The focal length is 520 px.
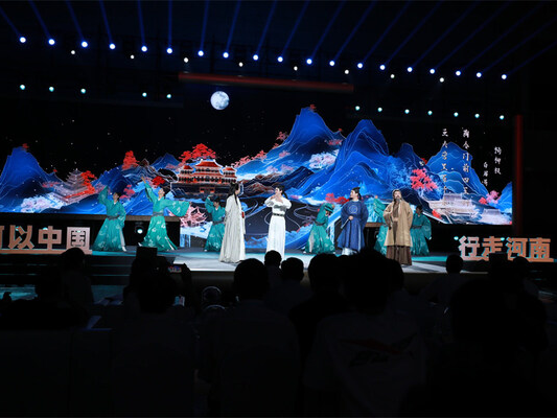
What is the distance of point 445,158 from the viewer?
1294cm

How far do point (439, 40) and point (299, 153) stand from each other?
3.97 meters

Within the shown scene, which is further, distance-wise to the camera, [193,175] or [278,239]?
[193,175]

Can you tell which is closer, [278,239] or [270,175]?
[278,239]

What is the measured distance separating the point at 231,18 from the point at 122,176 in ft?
14.1

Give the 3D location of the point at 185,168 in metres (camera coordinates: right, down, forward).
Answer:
(-2.14, -0.93, 11.98)

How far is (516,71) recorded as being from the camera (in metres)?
12.4

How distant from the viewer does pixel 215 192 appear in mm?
11995

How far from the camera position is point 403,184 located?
12753 millimetres

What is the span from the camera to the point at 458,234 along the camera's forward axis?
1325 cm

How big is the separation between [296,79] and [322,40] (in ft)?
3.54

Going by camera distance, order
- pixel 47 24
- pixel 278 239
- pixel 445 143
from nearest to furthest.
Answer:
1. pixel 278 239
2. pixel 47 24
3. pixel 445 143

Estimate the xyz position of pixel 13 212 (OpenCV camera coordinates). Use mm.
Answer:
(-5902, 81, 11634)

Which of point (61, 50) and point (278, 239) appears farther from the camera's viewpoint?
point (61, 50)

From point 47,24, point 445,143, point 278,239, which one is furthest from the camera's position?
point 445,143

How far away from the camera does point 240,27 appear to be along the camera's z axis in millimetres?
10749

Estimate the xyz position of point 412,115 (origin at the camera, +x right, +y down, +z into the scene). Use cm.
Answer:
(334, -234, 1289)

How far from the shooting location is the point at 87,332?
2.22m

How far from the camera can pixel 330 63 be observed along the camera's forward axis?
10850mm

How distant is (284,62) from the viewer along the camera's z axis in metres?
12.0

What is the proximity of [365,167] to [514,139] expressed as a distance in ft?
12.7

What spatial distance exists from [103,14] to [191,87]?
244 cm

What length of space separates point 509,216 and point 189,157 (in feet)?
26.7
